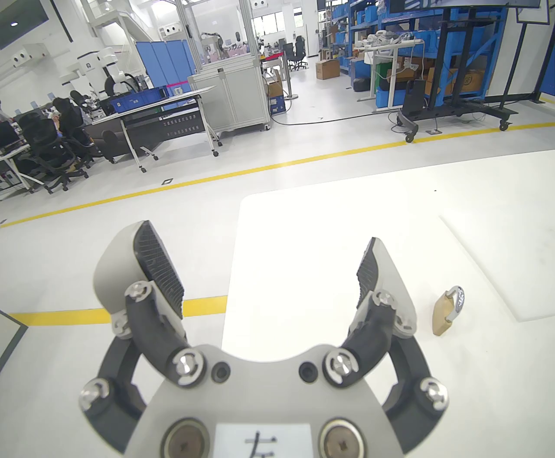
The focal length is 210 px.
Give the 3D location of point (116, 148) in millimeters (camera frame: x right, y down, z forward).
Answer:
(-2378, -1251, 3118)

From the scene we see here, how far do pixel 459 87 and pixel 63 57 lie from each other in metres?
6.455

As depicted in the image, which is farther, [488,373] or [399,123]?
[399,123]

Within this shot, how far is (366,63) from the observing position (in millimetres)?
3415

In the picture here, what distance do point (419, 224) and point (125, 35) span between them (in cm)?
604.3

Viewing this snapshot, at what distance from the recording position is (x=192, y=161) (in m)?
2.732

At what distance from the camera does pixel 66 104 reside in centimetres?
299.2

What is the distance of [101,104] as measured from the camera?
285.0 centimetres

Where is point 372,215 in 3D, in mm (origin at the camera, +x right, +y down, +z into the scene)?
(197, -26, 394)

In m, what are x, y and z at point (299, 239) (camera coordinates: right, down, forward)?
(0.055, 0.019, 0.388)

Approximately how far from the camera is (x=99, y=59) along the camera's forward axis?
2.847 metres

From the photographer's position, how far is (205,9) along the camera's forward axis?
2.314m

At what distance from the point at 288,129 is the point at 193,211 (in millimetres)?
1915

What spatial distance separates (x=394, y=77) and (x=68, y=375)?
13.467 ft

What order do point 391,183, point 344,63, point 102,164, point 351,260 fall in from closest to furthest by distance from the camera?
point 351,260 → point 391,183 → point 102,164 → point 344,63

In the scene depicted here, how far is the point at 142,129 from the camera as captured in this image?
265.5 cm

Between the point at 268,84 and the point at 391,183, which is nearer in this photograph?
the point at 391,183

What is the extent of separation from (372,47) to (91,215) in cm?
386.8

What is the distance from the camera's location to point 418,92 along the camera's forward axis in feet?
6.507

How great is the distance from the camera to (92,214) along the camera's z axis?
7.230ft

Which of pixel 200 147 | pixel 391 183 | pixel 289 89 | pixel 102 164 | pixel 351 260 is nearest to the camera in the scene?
pixel 351 260

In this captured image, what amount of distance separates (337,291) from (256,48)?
3.046 metres

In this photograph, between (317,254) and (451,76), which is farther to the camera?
(451,76)
